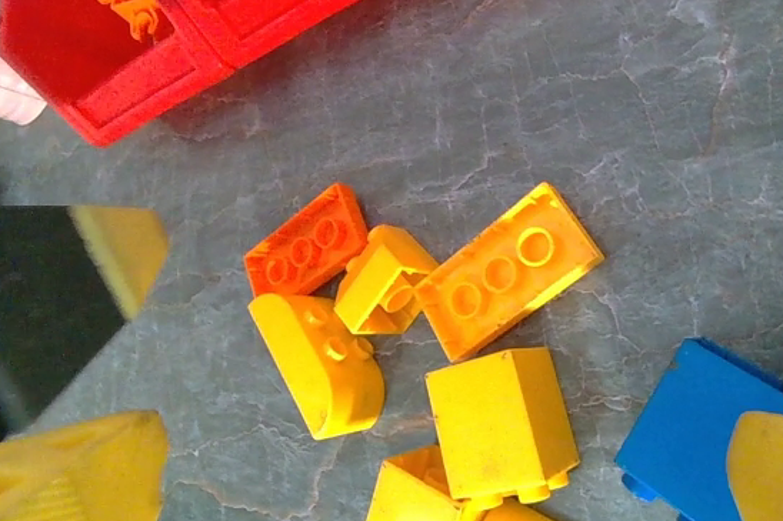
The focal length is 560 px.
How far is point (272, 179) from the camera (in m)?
0.280
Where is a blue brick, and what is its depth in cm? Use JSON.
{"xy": [672, 456], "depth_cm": 13.9}
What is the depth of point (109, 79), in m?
0.292
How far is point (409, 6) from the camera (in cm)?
25.0
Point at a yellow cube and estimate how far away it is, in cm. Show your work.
Location: (506, 441)
Endpoints: (484, 358), (522, 501)
Size in the image = sqrt((522 - 484)**2 + (501 - 358)**2) = 148 px
Actual size ~ 4.2 cm
Depth = focal length * actual size / size in the image = 560 * 4.2 / 148 = 15.9 cm
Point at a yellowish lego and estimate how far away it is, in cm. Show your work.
Location: (329, 368)
Endpoints: (294, 297), (361, 430)
Size in the image = sqrt((361 - 294)**2 + (430 - 297)**2) = 149 px
Actual size ~ 5.8 cm
Depth = focal length * actual size / size in the image = 560 * 5.8 / 149 = 21.8 cm
